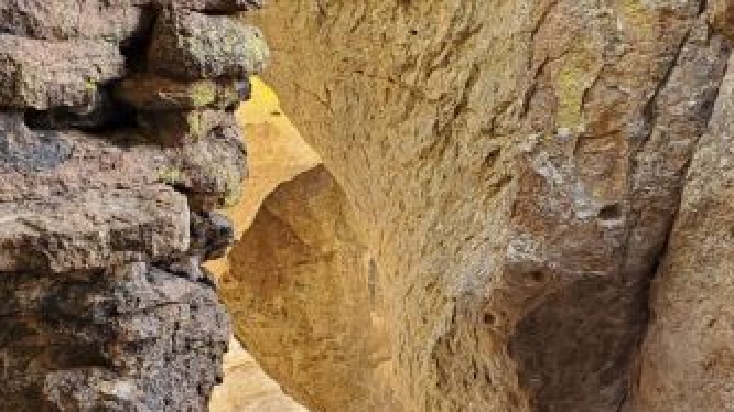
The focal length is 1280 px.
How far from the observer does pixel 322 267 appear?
11463mm

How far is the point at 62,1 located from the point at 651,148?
9.74 feet

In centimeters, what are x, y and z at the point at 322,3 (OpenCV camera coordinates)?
(-24, -115, 733)

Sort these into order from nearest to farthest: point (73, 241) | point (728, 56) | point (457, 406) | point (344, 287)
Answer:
point (73, 241)
point (728, 56)
point (457, 406)
point (344, 287)

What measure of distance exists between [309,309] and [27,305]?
744 cm

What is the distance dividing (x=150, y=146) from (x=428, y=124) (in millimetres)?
2739

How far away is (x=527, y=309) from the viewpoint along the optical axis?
613cm

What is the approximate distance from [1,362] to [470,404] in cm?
335

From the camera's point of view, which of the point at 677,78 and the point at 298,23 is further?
the point at 298,23

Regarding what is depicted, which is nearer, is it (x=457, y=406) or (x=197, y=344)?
(x=197, y=344)

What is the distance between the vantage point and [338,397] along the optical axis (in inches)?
449

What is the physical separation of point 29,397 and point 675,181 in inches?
124

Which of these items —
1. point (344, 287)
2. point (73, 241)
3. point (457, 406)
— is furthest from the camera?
point (344, 287)

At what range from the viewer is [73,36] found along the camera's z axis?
406cm

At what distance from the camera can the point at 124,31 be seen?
4171 millimetres

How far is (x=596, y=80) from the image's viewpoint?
595 centimetres

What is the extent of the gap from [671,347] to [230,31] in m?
2.75

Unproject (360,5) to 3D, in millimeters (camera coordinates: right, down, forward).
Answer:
(-32, -1102, 7095)

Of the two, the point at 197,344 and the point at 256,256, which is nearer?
the point at 197,344

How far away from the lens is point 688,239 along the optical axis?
19.2ft

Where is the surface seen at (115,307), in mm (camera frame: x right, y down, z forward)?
(-795, 324, 4117)

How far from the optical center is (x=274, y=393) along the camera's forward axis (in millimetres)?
15180

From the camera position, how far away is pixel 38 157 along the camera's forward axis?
399cm
